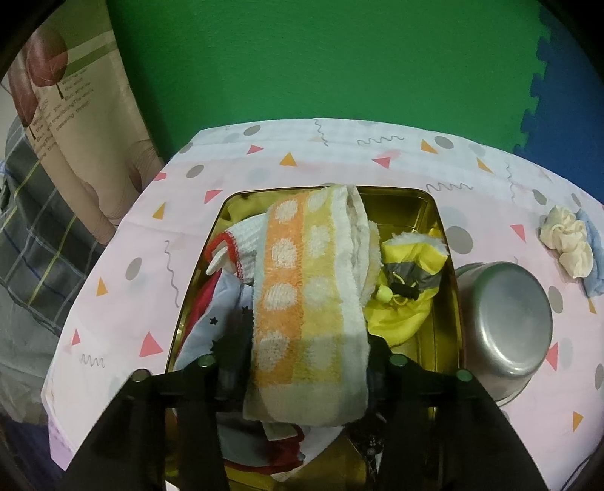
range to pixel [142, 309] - 20 cm.
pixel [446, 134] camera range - 27 cm.
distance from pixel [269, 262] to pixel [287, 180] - 18 cm.
